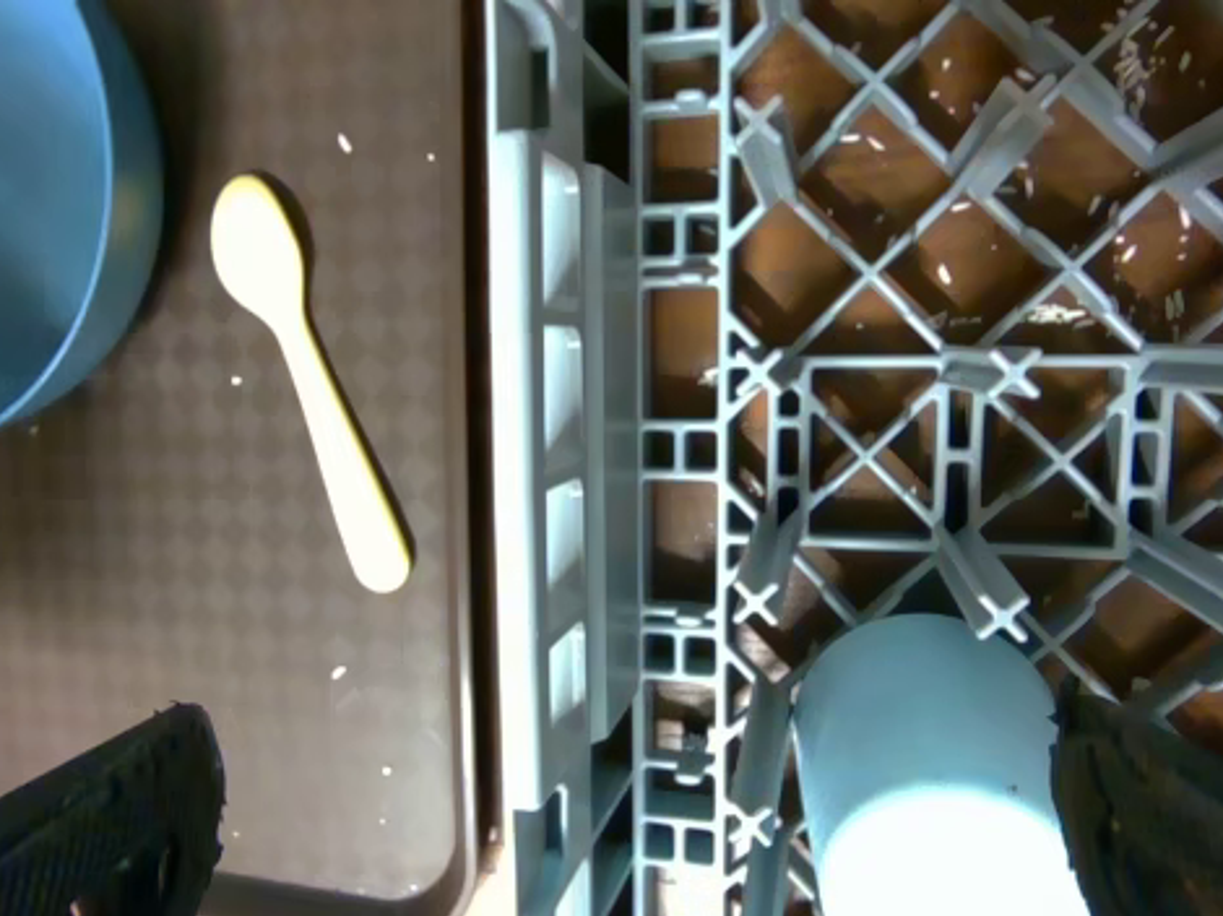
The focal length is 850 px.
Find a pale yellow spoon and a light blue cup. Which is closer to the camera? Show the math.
Pale yellow spoon: at (253, 238), depth ≈ 30.6 cm
Light blue cup: at (925, 729), depth ≈ 19.2 cm
Compare the depths: 19.2 < 30.6
Closer to the camera: light blue cup
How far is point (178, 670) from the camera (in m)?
0.344
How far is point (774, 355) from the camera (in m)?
0.255
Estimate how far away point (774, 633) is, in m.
0.280
